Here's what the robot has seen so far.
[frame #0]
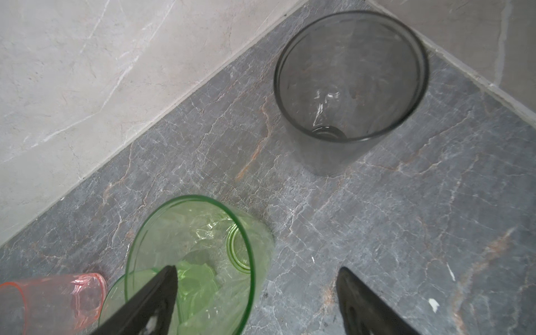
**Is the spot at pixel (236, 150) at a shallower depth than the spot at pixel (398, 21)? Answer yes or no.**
No

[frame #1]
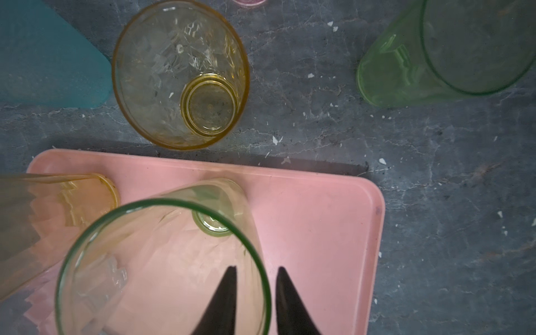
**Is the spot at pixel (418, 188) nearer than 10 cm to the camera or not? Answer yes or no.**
No

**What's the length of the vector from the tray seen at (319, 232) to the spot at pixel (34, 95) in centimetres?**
27.4

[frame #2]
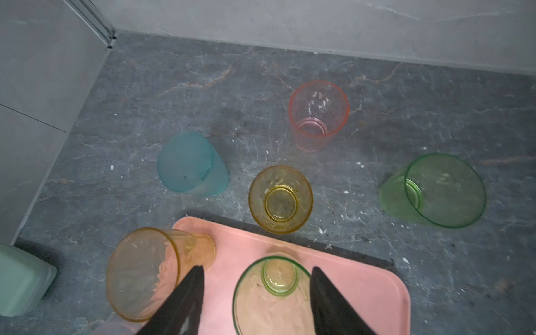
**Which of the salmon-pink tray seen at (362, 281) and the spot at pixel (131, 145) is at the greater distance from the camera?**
spot at pixel (131, 145)

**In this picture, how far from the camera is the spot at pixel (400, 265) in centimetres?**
28.3

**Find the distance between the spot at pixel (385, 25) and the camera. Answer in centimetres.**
33.8

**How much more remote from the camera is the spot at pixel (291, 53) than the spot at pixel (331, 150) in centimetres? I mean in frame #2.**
6.3

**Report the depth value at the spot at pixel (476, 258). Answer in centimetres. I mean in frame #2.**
27.2

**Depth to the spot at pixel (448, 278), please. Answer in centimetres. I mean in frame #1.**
23.2

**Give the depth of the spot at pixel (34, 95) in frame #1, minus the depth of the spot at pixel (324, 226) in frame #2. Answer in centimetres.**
-17.7

